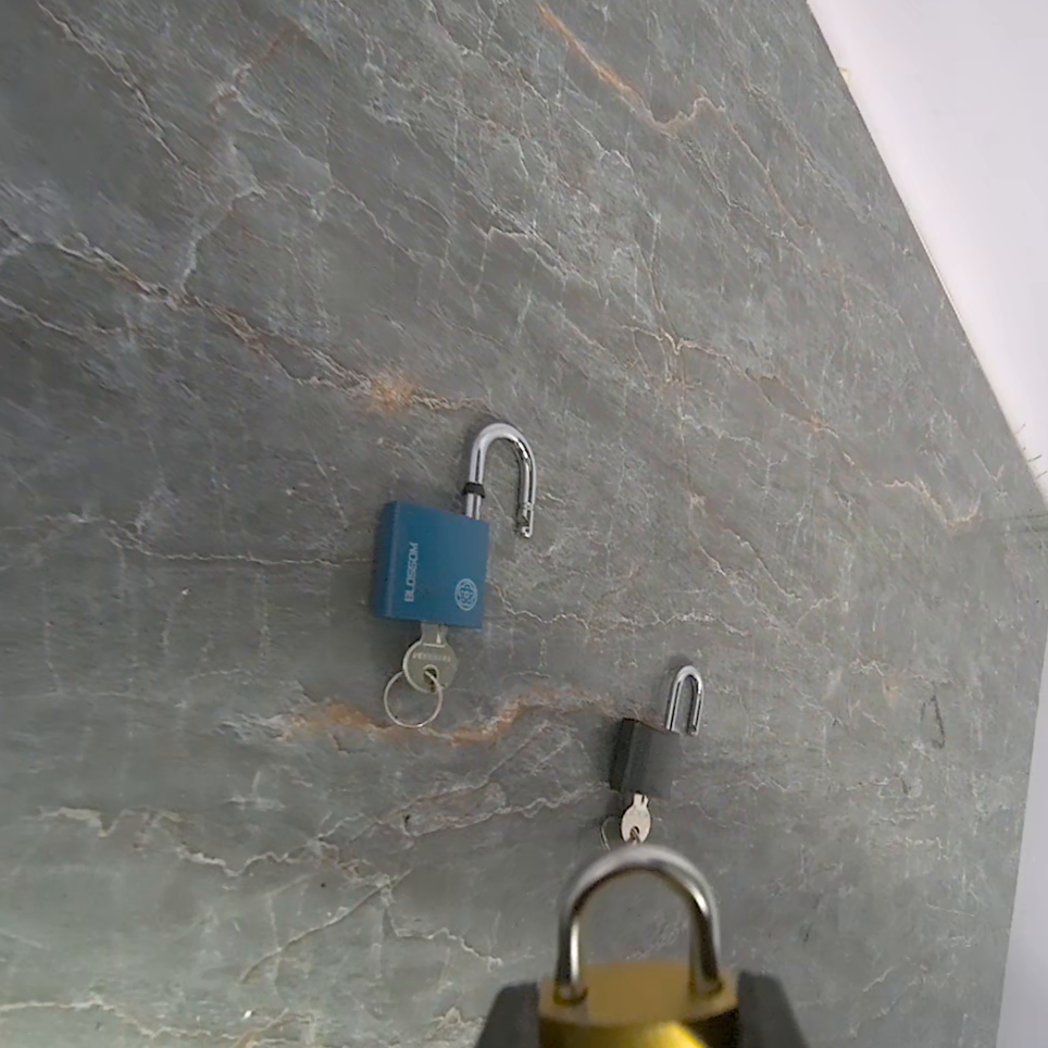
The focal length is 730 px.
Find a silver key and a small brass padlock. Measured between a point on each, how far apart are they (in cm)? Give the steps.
Silver key: at (431, 660), depth: about 24.2 cm
Small brass padlock: at (634, 1022), depth: about 8.2 cm
Difference in the image plane: about 7.0 cm
Depth difference = 24.2 - 8.2 = 16.0 cm
Straight-line distance = sqrt(difference in the image plane^2 + depth difference^2) = sqrt(7.0^2 + 16.0^2) = 17.5 cm
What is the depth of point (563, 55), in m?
0.298
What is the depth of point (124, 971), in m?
0.187
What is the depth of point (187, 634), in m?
0.199
